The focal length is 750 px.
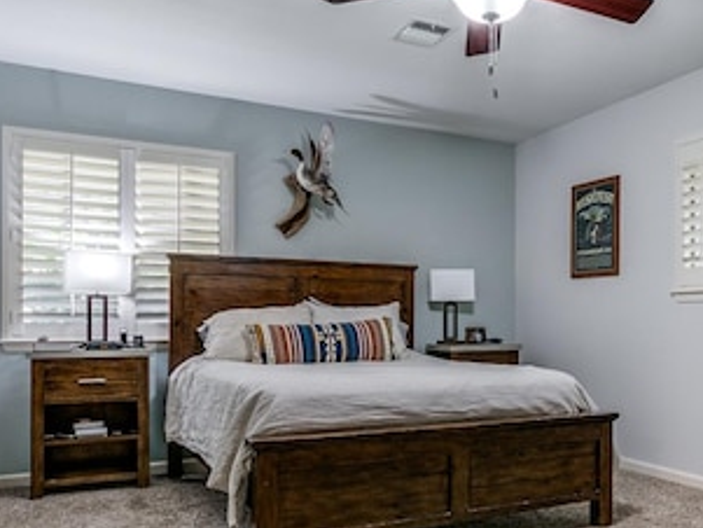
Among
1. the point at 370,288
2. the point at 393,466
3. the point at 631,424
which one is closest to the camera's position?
the point at 393,466

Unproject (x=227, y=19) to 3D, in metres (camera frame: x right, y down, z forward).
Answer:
(-0.59, -1.22, 4.10)

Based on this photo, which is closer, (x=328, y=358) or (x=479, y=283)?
(x=328, y=358)

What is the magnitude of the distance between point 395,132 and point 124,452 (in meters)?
2.98

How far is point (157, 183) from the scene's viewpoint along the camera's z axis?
5307 mm

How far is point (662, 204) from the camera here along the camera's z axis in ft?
15.1

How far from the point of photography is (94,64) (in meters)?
4.99

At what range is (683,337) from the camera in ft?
14.3

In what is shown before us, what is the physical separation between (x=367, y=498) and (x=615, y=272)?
2.77 m

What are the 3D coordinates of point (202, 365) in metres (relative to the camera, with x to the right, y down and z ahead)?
(-0.82, 0.59, 4.54)

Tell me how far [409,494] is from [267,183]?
2988mm

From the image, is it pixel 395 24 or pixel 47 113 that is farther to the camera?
pixel 47 113

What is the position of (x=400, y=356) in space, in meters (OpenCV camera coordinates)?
(0.33, 0.60, 4.88)

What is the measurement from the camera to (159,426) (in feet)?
17.0

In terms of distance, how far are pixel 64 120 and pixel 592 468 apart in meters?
3.84

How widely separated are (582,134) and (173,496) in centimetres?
367

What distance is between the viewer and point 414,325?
19.4ft

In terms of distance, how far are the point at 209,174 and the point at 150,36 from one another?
46.9 inches

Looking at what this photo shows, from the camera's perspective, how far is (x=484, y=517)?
3234mm

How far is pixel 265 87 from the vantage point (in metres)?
5.22

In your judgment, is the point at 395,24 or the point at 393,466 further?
the point at 395,24

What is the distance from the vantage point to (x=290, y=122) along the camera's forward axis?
18.6ft

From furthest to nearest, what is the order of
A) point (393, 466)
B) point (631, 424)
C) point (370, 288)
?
point (370, 288) > point (631, 424) > point (393, 466)
